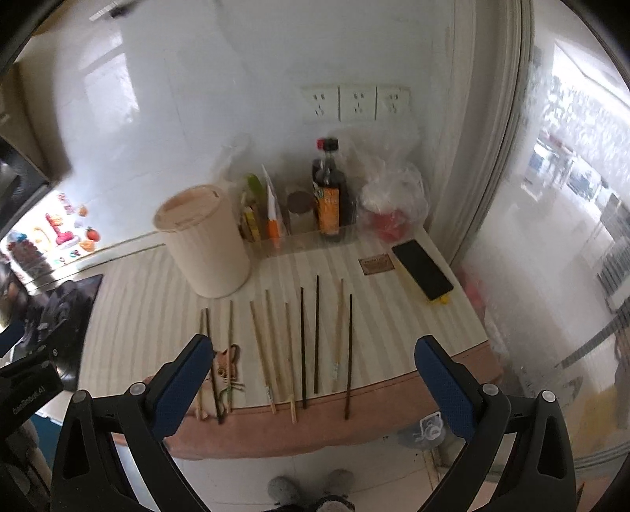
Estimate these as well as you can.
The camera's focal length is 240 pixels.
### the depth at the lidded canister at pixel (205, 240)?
37.5 centimetres

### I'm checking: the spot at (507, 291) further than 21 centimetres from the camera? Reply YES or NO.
YES

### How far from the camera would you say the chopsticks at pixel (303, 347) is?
40.8 centimetres

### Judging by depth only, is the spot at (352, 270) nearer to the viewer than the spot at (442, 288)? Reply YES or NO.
NO

